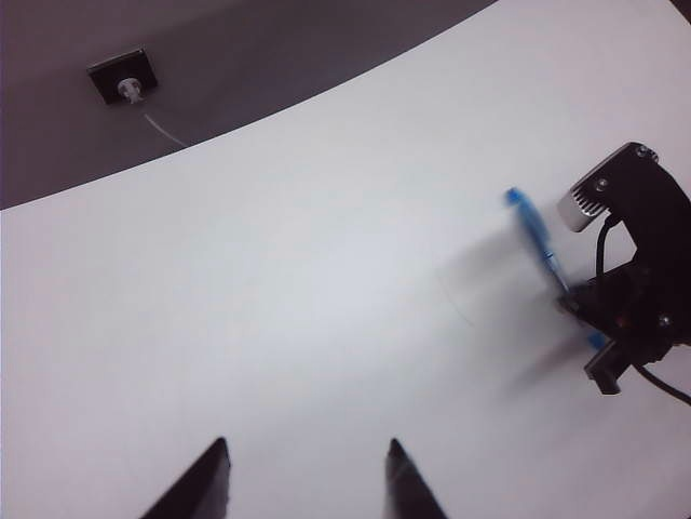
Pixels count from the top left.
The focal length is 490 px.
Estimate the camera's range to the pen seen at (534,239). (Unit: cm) 41.1
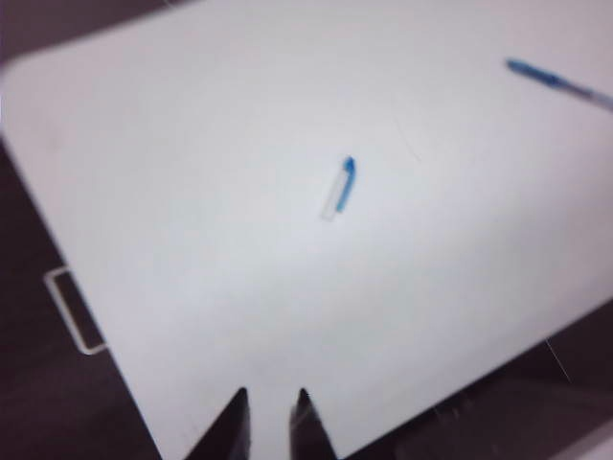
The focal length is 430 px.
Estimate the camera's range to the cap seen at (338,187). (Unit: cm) 41.7
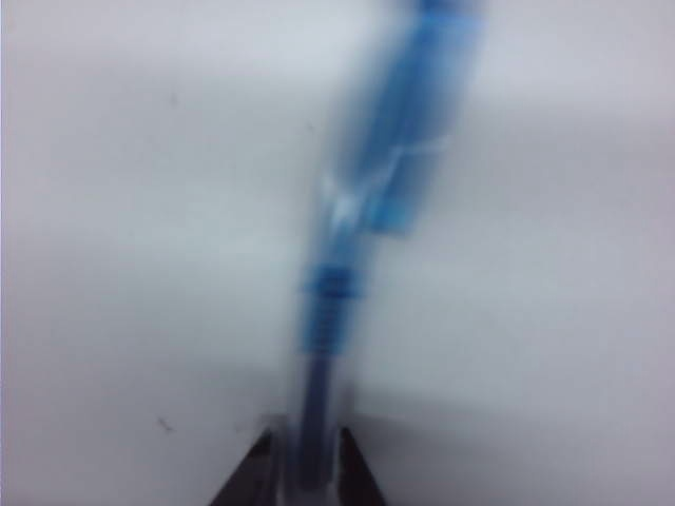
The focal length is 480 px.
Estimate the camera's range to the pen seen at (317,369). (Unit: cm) 9.8
